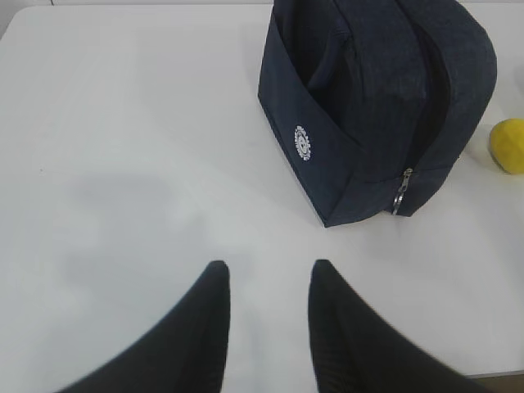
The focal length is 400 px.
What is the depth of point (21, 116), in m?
0.43
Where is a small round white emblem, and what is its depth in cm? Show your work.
Pixel: (302, 142)
Edge pixels: (300, 126), (305, 160)
Apparent size = sqrt((305 - 300)^2 + (160 - 126)^2) = 34 px
True size: about 3.3 cm
Distance = focal length * true size / apparent size = 400 * 3.3 / 34 = 38.8 cm
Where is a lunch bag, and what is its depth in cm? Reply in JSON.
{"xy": [359, 106], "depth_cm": 26.6}
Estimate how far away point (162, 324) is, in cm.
8.2
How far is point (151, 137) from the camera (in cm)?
42.7
